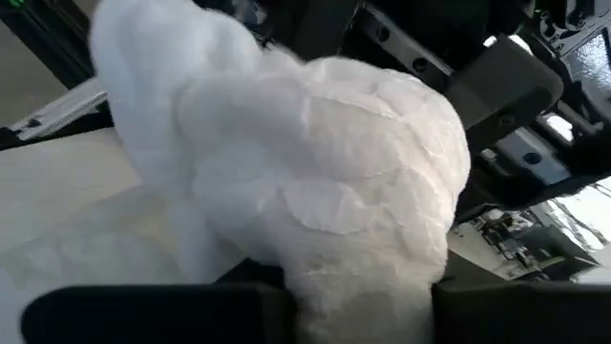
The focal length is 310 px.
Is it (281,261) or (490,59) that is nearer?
(281,261)

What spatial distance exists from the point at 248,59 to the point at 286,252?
0.166 feet

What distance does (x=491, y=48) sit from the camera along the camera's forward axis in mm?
117

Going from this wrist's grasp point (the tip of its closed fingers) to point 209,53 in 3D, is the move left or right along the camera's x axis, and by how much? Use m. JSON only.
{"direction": "left", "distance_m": 0.038}

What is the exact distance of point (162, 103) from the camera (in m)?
0.09

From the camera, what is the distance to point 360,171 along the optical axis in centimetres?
6.5

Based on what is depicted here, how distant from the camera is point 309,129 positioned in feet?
0.21

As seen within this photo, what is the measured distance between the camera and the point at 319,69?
0.08 meters

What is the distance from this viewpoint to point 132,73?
8.7 centimetres

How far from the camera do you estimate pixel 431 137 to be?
0.07 meters

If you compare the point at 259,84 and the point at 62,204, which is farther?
the point at 62,204

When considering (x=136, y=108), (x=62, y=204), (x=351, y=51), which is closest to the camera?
(x=136, y=108)

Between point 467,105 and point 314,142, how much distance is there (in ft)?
0.29

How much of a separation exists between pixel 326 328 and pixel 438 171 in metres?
0.04

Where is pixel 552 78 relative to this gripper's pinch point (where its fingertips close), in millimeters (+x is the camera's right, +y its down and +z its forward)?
(77, -52, 0)

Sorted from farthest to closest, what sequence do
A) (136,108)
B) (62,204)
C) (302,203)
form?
(62,204) > (136,108) > (302,203)

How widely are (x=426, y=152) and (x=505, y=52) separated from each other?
0.07 meters

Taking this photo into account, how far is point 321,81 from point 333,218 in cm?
3.3

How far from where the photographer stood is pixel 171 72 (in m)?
0.08

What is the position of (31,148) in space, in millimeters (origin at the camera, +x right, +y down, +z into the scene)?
(-281, -23, 309)

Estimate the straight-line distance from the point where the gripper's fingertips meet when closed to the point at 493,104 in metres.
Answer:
0.08

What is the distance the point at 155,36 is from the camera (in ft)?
0.28

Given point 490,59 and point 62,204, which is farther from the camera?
point 62,204

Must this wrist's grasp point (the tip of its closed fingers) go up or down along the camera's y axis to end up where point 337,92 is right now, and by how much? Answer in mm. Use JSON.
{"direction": "up", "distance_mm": 37}

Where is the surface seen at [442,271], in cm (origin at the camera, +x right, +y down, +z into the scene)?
(2.7, 2.0, 6.2)

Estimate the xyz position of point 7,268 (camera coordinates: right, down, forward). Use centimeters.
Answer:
(-22.2, 7.1, 22.5)

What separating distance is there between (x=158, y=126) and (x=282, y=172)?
0.137 feet
